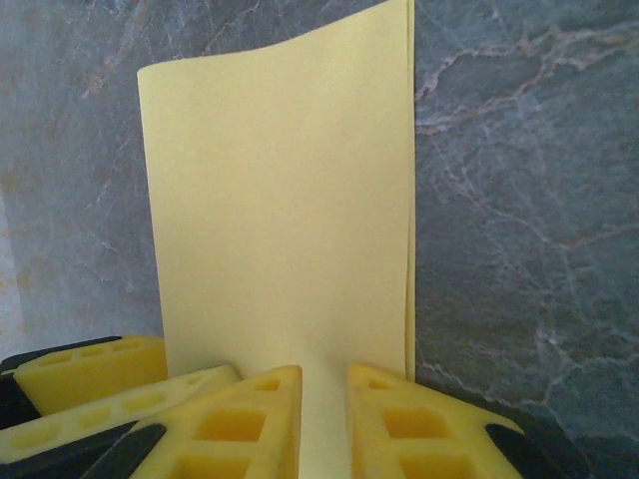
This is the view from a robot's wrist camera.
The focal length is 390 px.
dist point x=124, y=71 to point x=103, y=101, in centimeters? About 3.1 cm
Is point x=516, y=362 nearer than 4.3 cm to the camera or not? No
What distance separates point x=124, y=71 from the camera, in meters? About 0.163 m
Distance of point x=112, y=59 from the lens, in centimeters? About 17.0 cm
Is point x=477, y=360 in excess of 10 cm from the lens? No
